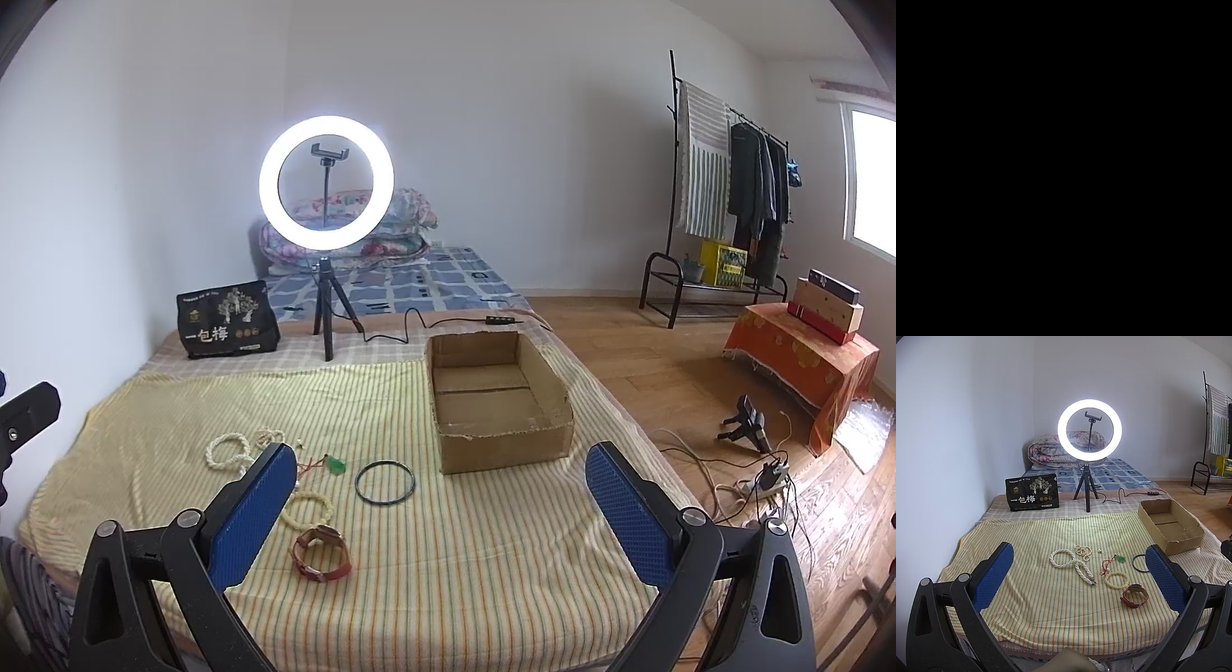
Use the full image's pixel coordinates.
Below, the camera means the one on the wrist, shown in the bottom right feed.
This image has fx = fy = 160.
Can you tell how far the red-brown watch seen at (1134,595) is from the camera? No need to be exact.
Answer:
I'd say 0.30m.
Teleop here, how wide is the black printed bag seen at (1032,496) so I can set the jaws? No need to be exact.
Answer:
Something like 0.15m.
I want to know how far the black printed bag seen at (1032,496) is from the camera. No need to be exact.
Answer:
That's 0.67m.
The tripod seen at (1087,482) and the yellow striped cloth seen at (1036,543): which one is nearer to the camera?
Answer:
the yellow striped cloth
